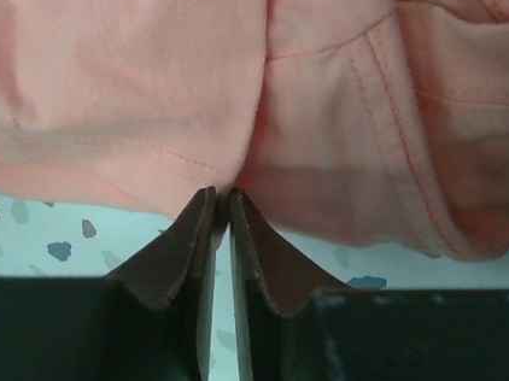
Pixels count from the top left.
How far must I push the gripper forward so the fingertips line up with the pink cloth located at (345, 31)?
0.8 cm
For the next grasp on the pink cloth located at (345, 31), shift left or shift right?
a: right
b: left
a: right
